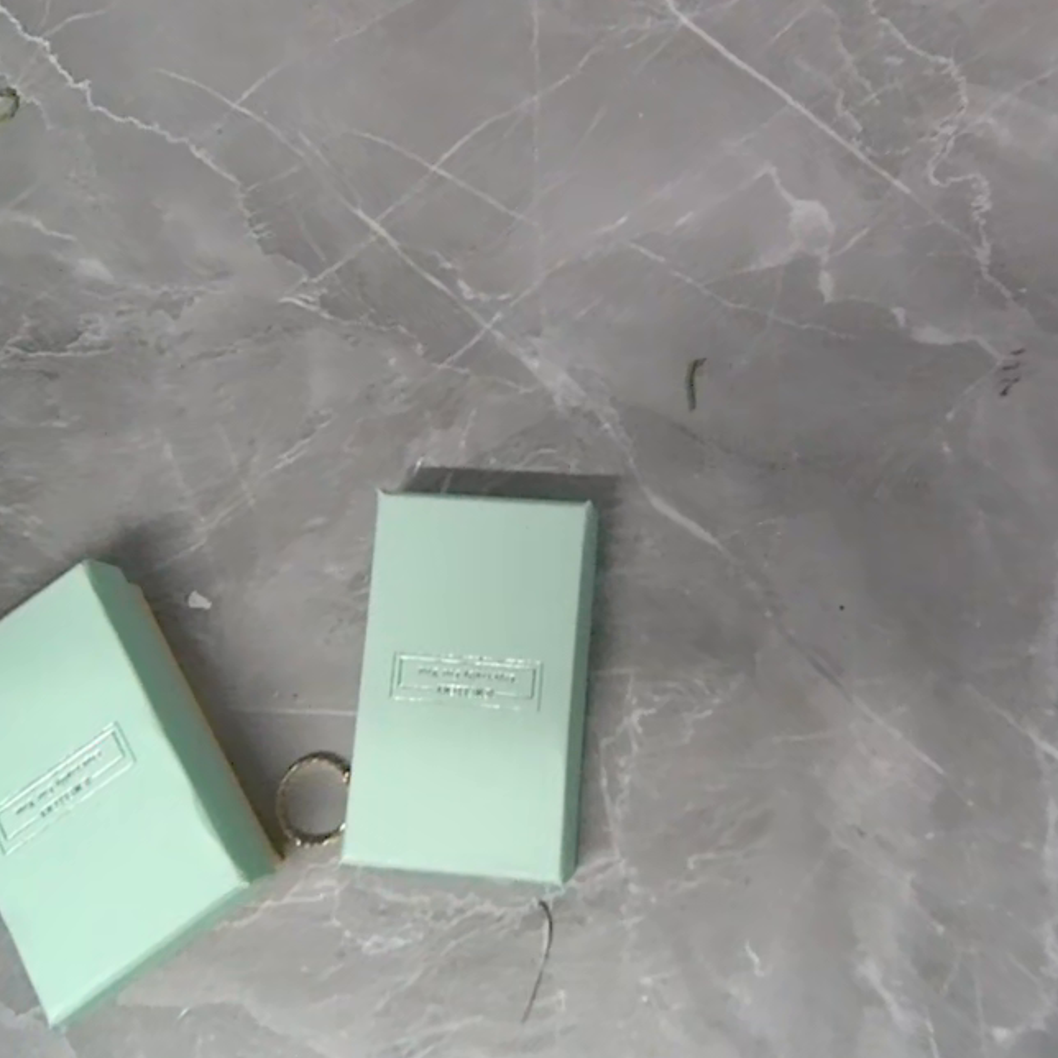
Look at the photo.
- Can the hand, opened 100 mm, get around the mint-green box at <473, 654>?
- yes
